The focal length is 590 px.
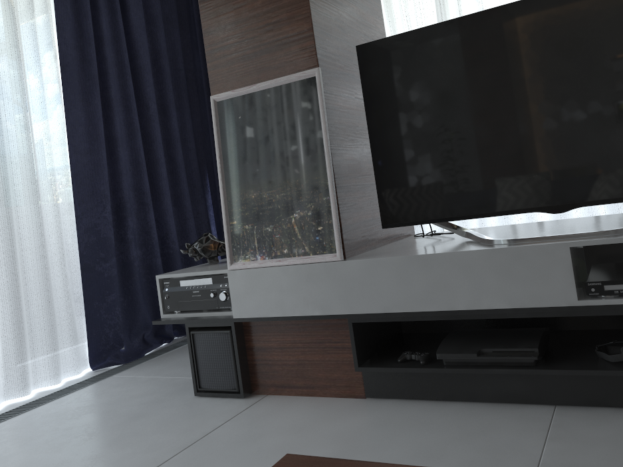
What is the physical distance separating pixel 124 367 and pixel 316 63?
6.50ft

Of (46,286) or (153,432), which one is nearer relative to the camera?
(153,432)

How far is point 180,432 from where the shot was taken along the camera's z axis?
6.85 feet

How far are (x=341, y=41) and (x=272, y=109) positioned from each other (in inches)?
16.4

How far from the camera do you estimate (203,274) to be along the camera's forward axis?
96.6 inches

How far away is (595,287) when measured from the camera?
171 centimetres

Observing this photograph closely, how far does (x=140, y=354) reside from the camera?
336 centimetres

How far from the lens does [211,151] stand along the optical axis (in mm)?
4128

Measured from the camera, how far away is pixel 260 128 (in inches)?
87.7

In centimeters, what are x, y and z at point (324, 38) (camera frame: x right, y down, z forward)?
(5, -74, 217)

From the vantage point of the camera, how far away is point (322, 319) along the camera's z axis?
2211 mm

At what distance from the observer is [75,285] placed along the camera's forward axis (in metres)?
3.17

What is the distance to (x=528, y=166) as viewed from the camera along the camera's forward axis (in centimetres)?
195

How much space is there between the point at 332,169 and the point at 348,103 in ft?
1.18

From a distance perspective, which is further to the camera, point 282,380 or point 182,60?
point 182,60

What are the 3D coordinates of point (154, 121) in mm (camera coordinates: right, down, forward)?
(-991, -704, 3651)

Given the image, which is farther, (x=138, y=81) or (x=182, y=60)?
(x=182, y=60)

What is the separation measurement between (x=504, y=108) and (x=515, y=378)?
0.88m

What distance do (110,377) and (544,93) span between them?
2.39 meters

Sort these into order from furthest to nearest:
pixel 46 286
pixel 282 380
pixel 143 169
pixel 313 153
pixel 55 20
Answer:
pixel 143 169 > pixel 55 20 > pixel 46 286 > pixel 282 380 > pixel 313 153

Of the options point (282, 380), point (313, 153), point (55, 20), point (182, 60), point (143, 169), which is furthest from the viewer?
point (182, 60)

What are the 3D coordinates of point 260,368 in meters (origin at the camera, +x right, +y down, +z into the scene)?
(-0.20, 0.53, 2.37)

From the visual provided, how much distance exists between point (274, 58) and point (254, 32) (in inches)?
5.6
